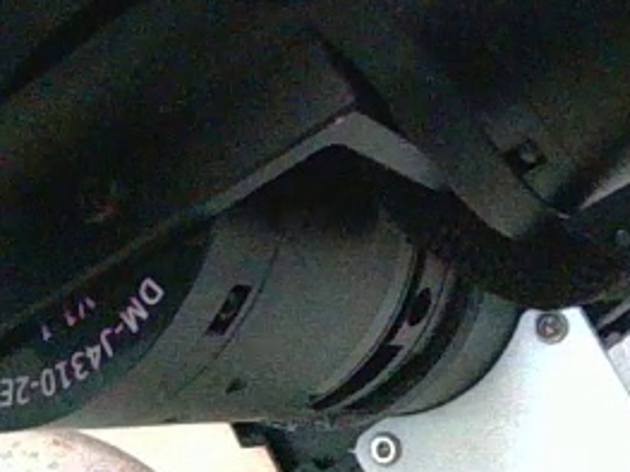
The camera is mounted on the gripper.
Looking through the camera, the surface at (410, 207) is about 11 centimetres away.
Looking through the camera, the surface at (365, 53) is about 8 centimetres away.
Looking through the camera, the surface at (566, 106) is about 8 centimetres away.
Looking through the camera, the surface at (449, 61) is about 8 centimetres away.
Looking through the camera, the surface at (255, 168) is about 9 centimetres away.
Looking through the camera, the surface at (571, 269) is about 10 centimetres away.
